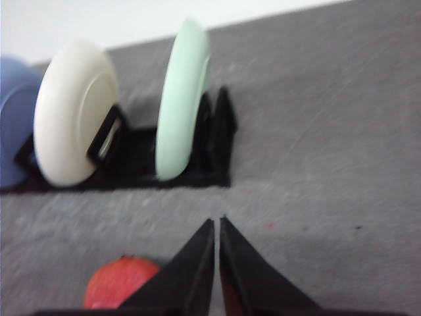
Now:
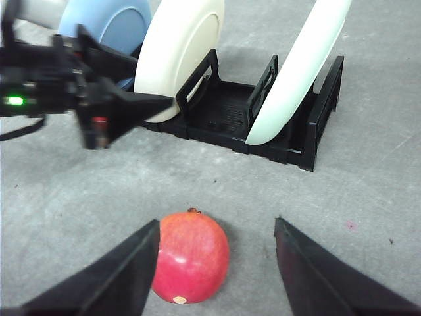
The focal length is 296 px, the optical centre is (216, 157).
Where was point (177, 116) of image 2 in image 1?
[95, 172]
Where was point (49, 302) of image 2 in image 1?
on the gripper
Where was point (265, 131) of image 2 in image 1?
[172, 164]
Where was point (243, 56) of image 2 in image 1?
[150, 102]
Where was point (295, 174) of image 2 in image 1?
[216, 194]
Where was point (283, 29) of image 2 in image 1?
hidden
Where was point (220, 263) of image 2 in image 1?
hidden
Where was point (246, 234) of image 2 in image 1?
hidden
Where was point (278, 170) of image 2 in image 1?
[201, 195]
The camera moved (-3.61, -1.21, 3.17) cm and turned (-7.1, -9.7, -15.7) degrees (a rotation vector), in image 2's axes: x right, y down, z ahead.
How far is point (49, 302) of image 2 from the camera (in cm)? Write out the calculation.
In image 1: it moves with the camera, so can't triangulate
Depth by eye ≈ 6.9 cm
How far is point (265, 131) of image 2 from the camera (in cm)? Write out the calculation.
In image 1: (172, 164)
Lens distortion: small
Without the rotation = (172, 164) rotated by (7.1, 9.7, 15.7) degrees = (227, 122)
Shift in x = 227 - 265 = -38 px
Pixels from centre = 227 - 216 = 11 px
Depth = (focal length · move right - pixels from centre · move ahead) / shift = (296 · (-3.61) - 11 · 3.17) / (-38) = (-1068.56 - 34.87) / (-38) = -1103.43 / (-38) = 29.0 cm
